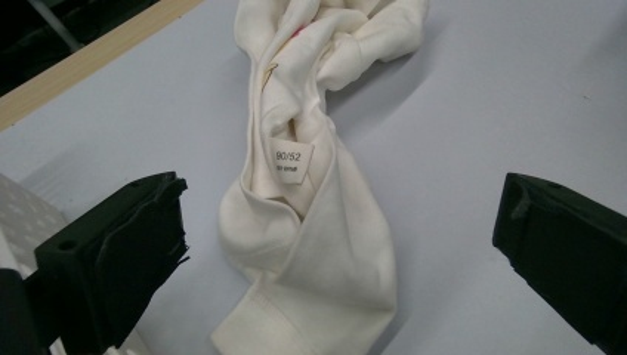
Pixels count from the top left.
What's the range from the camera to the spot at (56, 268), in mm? 57 mm
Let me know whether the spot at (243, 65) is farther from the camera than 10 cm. Yep
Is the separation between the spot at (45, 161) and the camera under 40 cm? Yep
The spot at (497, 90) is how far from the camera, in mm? 247 mm
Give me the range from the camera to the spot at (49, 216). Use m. 0.208 m
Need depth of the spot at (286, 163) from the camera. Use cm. 16.6 cm
